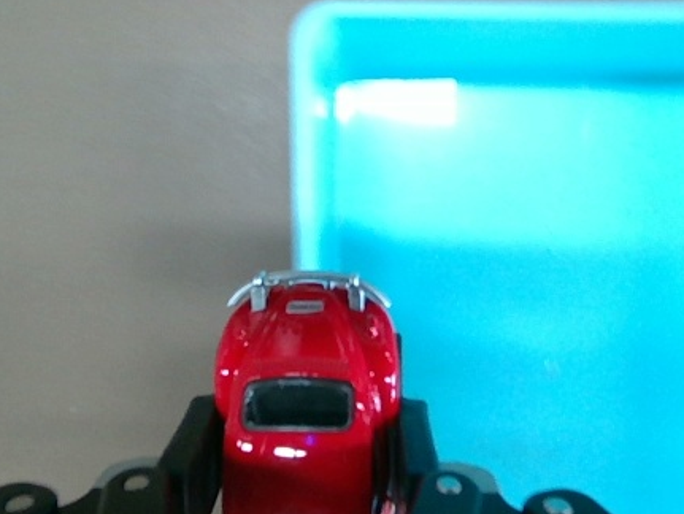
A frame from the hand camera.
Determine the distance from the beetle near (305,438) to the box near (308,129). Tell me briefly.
Close to 11.7 cm.

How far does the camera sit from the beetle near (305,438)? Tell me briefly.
13.2 cm.

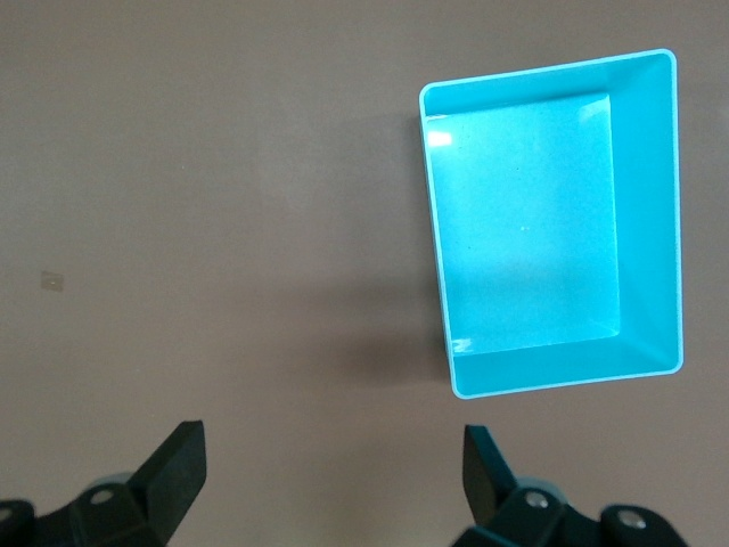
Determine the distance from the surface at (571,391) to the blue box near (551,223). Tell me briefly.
Close to 21.8 cm.

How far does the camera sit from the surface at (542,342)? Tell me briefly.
55.7 cm.

